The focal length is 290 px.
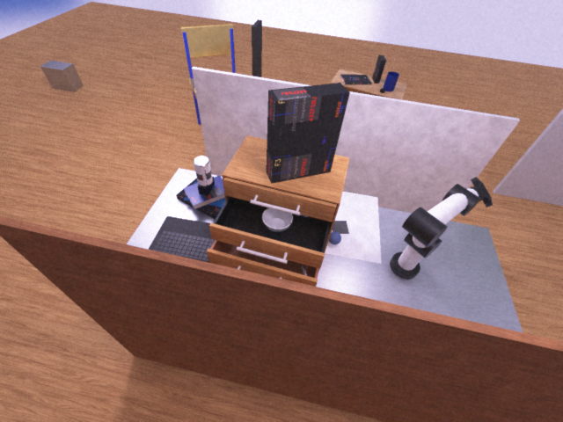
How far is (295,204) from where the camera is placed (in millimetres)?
924

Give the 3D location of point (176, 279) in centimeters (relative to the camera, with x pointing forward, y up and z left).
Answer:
(69.1, -16.1, 24.8)

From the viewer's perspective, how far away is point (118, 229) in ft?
6.636

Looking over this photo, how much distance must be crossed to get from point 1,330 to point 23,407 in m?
0.456

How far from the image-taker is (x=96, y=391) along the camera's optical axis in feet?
4.584

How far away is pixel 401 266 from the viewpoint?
119.0 cm

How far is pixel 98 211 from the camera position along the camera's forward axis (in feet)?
6.933

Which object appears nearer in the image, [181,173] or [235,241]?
[235,241]

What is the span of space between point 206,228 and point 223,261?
0.367 m

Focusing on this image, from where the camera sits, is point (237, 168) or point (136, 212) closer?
point (237, 168)

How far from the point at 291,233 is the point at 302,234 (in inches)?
1.42

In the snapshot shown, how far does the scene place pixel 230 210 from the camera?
104.9cm

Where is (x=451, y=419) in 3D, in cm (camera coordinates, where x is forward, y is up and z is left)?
(110.5, -78.8, -64.2)

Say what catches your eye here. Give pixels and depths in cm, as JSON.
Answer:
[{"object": "box", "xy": [303, 130], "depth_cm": 80.9}, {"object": "can", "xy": [202, 170], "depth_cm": 123.8}, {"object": "book", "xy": [203, 199], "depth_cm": 132.5}, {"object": "bowl", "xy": [276, 220], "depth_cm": 102.8}]

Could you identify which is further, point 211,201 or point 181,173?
point 181,173

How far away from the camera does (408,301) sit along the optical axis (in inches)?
44.56

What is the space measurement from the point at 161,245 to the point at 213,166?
2.908 ft

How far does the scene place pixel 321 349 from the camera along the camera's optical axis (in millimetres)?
837
